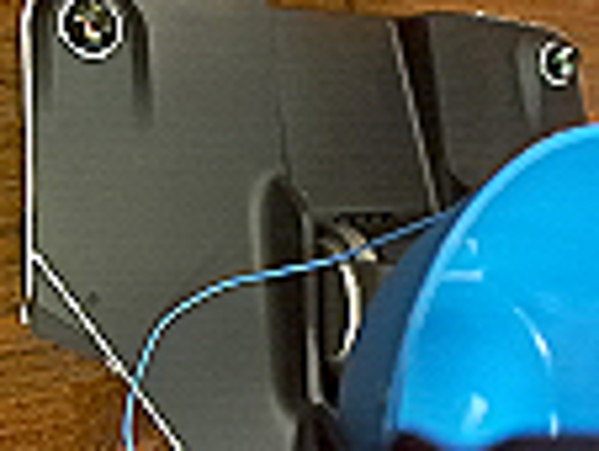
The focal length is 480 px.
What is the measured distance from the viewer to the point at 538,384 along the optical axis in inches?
7.35

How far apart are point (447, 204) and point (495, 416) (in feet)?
1.251

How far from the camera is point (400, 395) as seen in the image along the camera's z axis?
0.142 m

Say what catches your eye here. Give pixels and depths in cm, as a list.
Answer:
- bright blue round plastic bowl [559,299]: 18.7 cm

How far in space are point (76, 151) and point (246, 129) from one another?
151mm

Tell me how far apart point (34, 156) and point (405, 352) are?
13.75 inches

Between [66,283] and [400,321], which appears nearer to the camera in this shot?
[400,321]

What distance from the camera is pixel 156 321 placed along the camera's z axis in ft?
1.275

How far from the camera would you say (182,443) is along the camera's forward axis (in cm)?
38.7

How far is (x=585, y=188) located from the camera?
0.159 metres

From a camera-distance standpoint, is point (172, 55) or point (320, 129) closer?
point (172, 55)

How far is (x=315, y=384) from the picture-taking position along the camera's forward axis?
15.94 inches

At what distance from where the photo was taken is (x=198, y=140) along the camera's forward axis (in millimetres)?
426

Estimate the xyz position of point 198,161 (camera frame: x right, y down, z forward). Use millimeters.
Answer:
(-91, -57, 423)

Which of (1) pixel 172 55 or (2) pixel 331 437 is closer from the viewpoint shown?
(2) pixel 331 437

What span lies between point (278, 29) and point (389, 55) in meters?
0.139

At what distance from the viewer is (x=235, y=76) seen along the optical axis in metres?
0.449

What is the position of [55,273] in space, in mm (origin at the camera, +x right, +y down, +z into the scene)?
(-195, 38, 367)
